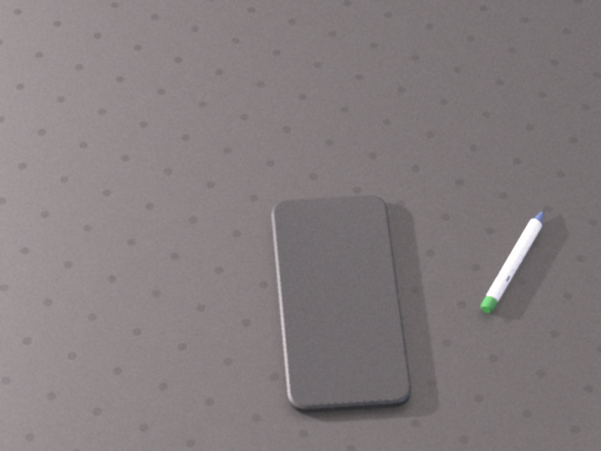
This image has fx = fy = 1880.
Operator: the depth at the phone seen at [339, 304] in meters? No need to be exact. Answer in a sentence.
Robot: The distance between the lens and the phone seen at [339, 304] is 1.2 metres.
Operator: Need depth of the pen seen at [512, 263] from the camera. Report lengths in meters. No need to be exact. Answer in a sentence.
Robot: The z-distance from the camera to the pen seen at [512, 263] is 1.2 metres.
Operator: How far back from the lens is the spot at [487, 25] in meters? No need to be exact. Answer in a sentence.
Robot: The picture puts the spot at [487, 25] at a depth of 1.3 metres.
Operator: For this image, determine the depth of the spot at [392, 355]. Report lengths in meters. No need to be exact. Answer in a sentence.
Robot: Seen from the camera, the spot at [392, 355] lies at a depth of 1.2 metres.
Operator: Distance from camera to the spot at [353, 291]: does it exceed 0.6 metres? Return a boolean.
Robot: true
